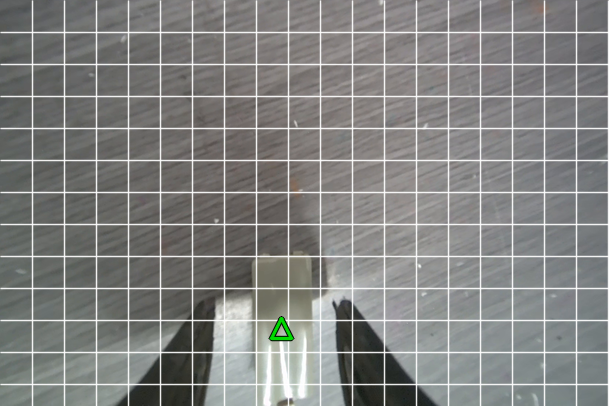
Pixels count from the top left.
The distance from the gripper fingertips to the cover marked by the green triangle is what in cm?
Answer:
0.5 cm
